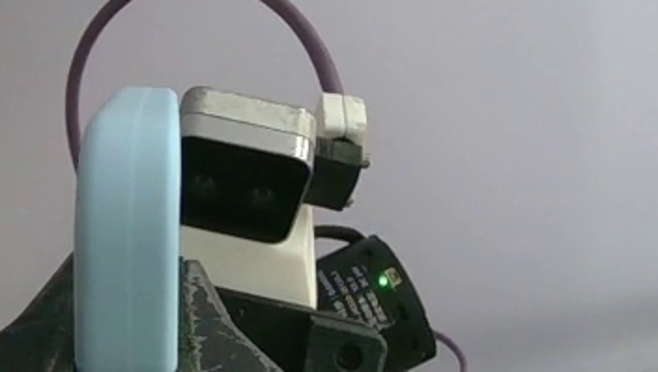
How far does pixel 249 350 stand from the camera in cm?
9.8

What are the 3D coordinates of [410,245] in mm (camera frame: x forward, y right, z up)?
(851, 77, -60)

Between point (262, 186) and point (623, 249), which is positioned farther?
point (623, 249)

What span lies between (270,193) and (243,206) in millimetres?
10

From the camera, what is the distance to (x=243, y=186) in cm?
24.7

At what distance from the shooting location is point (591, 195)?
2.863 feet

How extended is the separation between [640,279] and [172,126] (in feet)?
2.82

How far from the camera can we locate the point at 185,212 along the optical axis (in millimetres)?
254

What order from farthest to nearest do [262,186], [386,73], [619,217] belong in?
[619,217] > [386,73] > [262,186]

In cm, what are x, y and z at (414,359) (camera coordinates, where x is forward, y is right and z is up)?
(33.1, 3.1, -6.8)

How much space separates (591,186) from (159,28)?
0.46 meters

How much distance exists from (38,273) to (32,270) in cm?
1.3

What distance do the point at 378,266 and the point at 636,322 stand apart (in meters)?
0.64

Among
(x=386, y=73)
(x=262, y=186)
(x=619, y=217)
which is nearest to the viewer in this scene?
(x=262, y=186)

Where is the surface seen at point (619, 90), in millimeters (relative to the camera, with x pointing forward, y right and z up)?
(866, 285, 98)

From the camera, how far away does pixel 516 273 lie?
871 millimetres

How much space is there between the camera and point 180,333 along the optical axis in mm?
103

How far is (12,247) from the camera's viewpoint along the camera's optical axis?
30.74 inches

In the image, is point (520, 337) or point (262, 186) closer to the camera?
point (262, 186)

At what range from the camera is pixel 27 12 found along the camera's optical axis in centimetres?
74.7

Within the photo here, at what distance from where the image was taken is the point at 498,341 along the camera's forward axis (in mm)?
878
